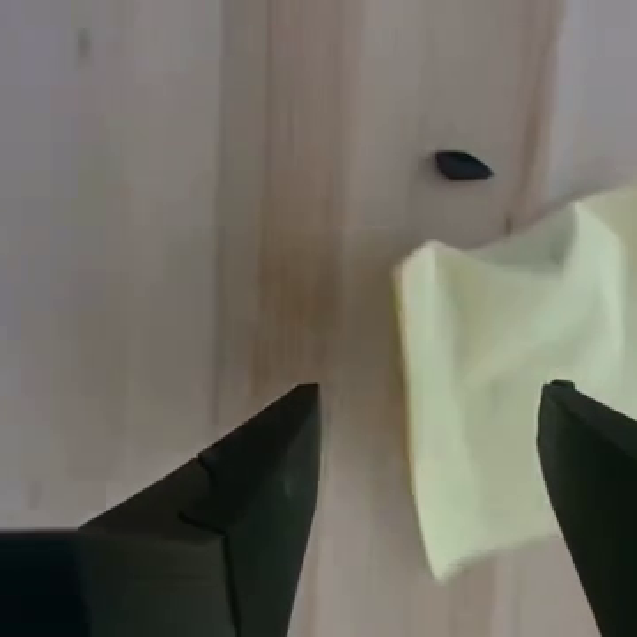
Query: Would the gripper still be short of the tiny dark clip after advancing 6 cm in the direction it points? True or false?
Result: false
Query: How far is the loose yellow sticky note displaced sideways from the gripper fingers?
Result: Approximately 1.6 cm to the right.
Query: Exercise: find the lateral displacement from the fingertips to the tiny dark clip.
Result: For the tiny dark clip: 0.6 cm to the right.
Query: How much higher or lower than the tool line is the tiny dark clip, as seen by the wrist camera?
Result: Jog 4.2 cm up.
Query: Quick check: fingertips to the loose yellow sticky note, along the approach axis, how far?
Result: Around 2.0 cm to go.
